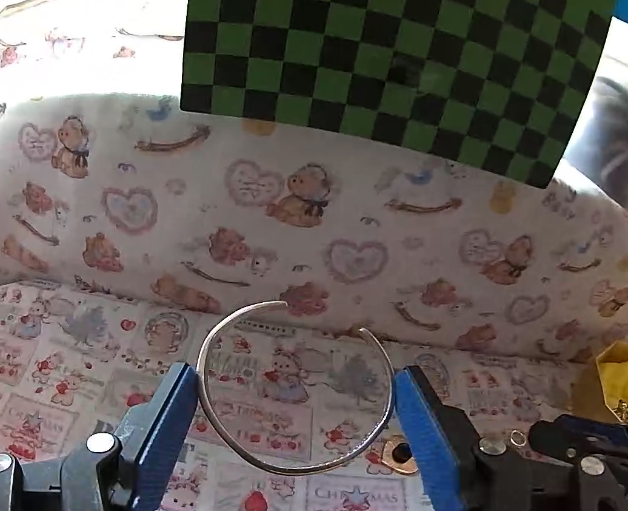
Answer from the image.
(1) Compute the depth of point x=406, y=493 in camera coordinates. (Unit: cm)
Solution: Point x=406, y=493 sits about 16.1 centimeters away.
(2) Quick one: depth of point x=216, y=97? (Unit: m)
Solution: Looks like 0.134 meters.
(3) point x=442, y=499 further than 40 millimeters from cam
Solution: Yes
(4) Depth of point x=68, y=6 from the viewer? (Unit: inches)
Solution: 7.9 inches from the camera.
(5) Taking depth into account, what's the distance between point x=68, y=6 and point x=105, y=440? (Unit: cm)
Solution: I get 31.5 centimeters.
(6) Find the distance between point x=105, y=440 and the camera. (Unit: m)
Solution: That's 0.066 meters.
